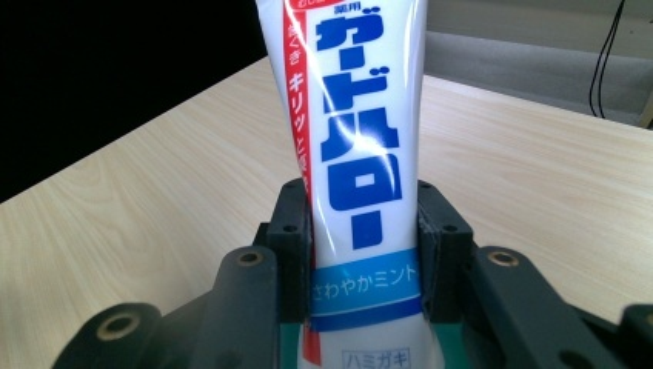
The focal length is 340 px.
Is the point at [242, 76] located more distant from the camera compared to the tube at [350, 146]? yes
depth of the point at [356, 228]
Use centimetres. 8.7 centimetres
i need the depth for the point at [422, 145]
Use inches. 12.3 inches
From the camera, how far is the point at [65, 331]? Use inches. 9.4 inches
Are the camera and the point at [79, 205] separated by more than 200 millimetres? yes
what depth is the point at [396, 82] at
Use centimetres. 8.9 centimetres
